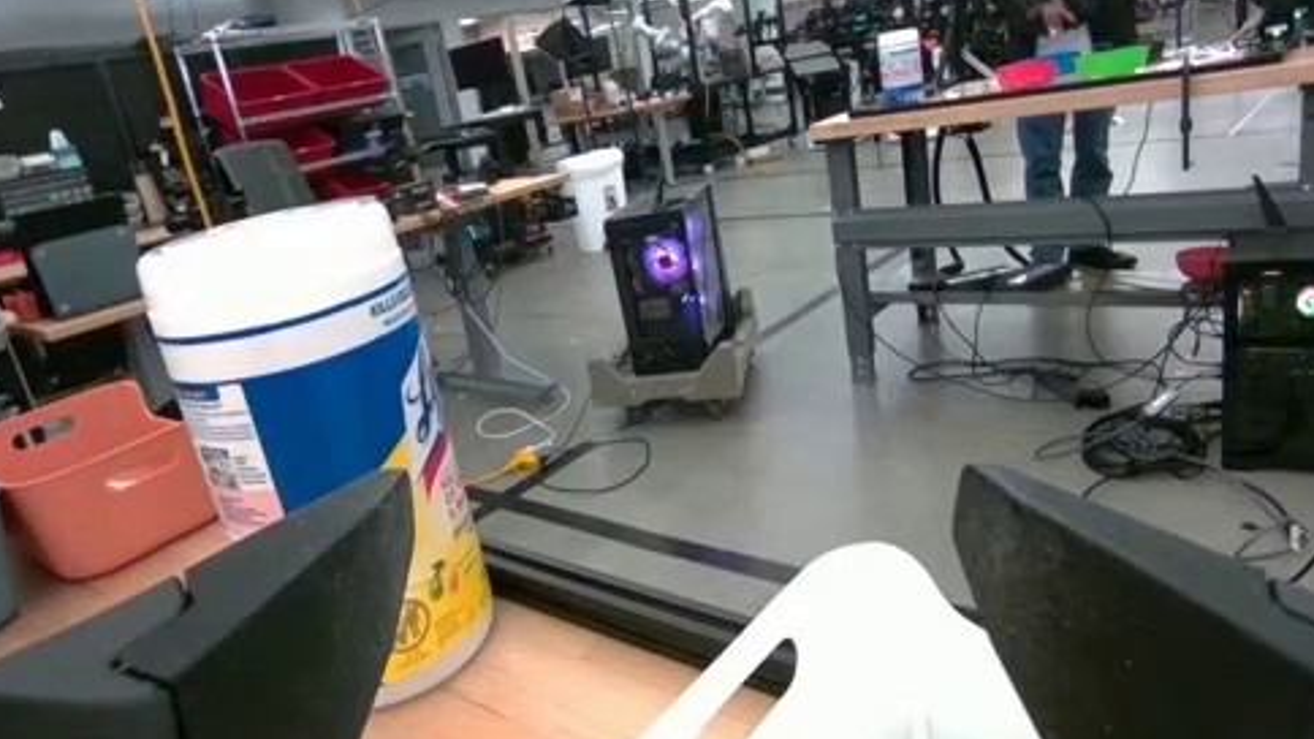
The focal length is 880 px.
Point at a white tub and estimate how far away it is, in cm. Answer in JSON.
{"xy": [302, 444], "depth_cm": 33.6}
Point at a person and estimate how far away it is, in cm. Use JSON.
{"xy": [1071, 6], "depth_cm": 168.5}
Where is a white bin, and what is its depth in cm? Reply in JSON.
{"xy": [851, 669], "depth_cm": 30.4}
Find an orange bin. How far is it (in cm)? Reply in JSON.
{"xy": [80, 479], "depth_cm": 54.9}
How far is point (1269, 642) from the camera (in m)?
0.063
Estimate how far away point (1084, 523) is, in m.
0.085
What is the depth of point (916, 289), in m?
2.270
